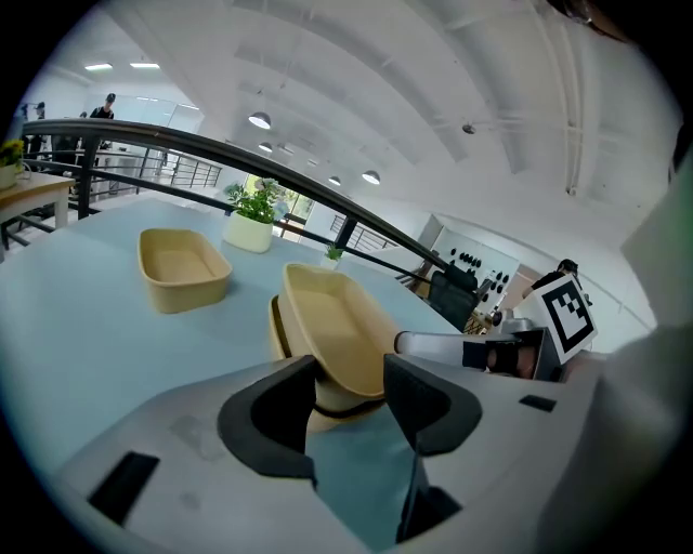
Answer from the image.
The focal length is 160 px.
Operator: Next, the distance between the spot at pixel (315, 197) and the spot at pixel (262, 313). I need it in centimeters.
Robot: 61.4
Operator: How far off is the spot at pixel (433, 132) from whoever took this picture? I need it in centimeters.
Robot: 259.6
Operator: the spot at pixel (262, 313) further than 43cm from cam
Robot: no
